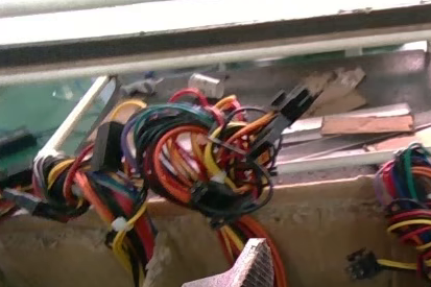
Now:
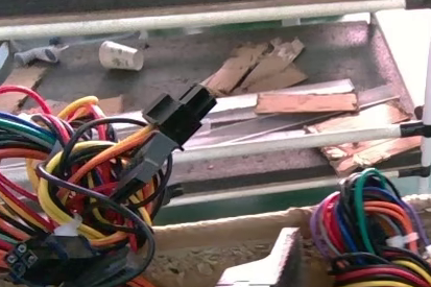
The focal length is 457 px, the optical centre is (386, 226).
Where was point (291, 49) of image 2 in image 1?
[353, 77]
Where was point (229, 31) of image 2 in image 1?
[296, 63]
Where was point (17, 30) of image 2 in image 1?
[133, 65]
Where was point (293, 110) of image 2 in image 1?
[355, 131]
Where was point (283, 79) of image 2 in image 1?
[345, 104]
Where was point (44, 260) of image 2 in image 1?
[210, 191]
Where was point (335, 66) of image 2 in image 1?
[394, 91]
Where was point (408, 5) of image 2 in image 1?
out of view
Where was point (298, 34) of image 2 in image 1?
[360, 64]
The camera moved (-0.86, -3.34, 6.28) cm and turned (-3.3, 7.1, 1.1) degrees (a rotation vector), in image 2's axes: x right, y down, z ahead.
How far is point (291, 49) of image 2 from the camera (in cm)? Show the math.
In image 1: (353, 77)
Lens distortion: small
With the camera's turn undone = (353, 77) rotated by (3.3, -7.1, -1.1) degrees = (291, 46)
Disparity in y = 46 - 49 = -3 px, too small to triangulate
Estimated depth: about 129.9 cm
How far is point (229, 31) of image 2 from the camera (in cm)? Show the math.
In image 1: (296, 63)
Lens distortion: small
With the camera's turn undone = (296, 63) rotated by (3.3, -7.1, -1.1) degrees = (229, 29)
Disparity in y = 29 - 31 = -2 px, too small to triangulate
Estimated depth: about 139.2 cm
